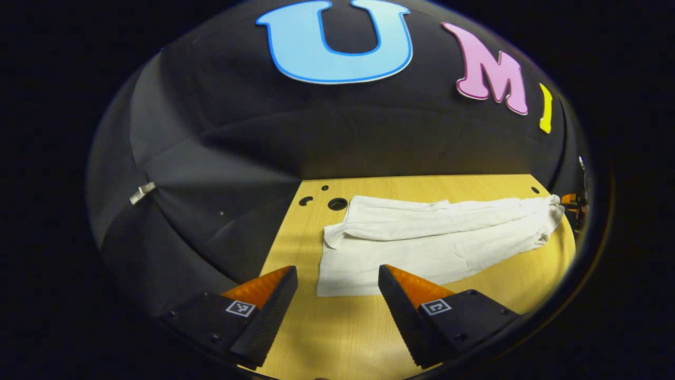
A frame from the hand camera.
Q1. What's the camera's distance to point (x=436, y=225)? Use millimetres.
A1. 333mm

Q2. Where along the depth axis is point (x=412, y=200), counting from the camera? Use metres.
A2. 0.431m

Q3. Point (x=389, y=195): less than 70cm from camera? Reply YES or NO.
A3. YES

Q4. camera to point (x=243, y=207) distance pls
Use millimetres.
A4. 517mm

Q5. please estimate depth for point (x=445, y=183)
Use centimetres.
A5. 47.2cm

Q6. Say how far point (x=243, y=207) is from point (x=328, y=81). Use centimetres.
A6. 49.8cm

